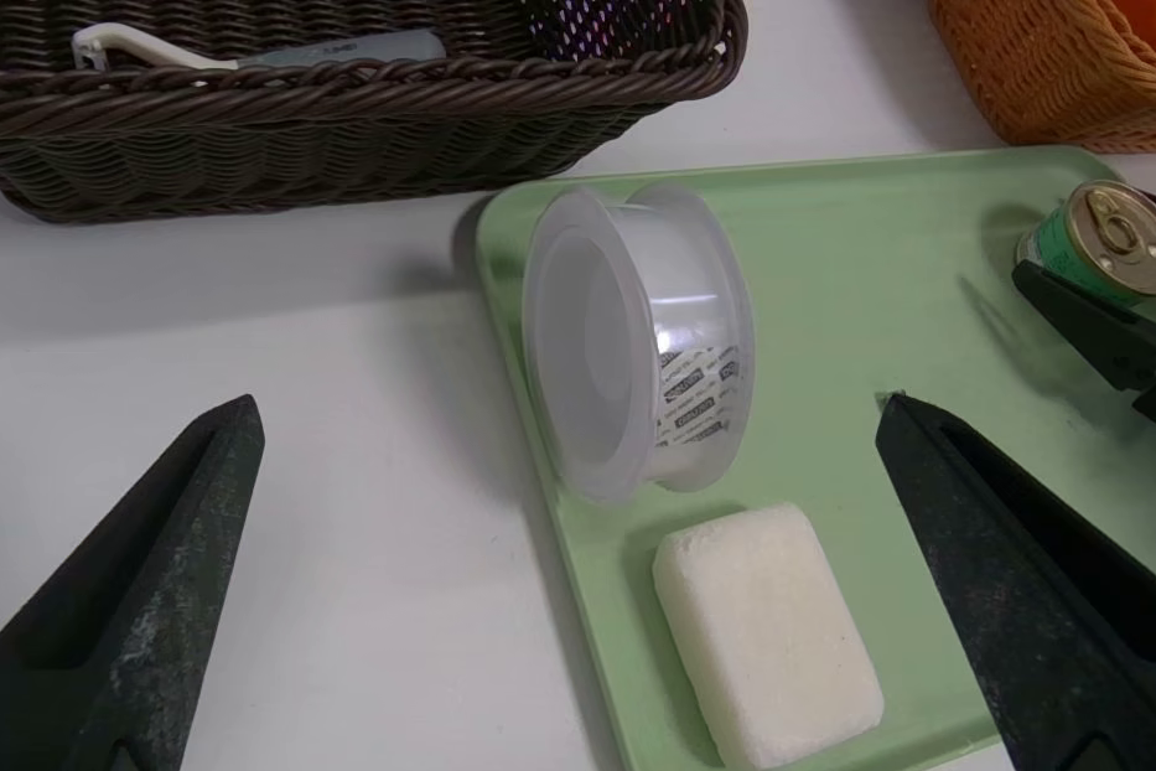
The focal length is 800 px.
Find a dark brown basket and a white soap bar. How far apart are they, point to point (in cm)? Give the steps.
Dark brown basket: pixel (247, 112), depth ≈ 23.0 cm
White soap bar: pixel (766, 631), depth ≈ 27.6 cm
Offset across the image ≈ 23.1 cm
Depth offset = 27.6 - 23.0 = 4.6 cm
Distance = √(offset across the image² + depth offset²) = √(23.1² + 4.6²) = 23.6 cm
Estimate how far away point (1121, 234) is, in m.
0.381
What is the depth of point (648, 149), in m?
0.387
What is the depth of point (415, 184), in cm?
32.8
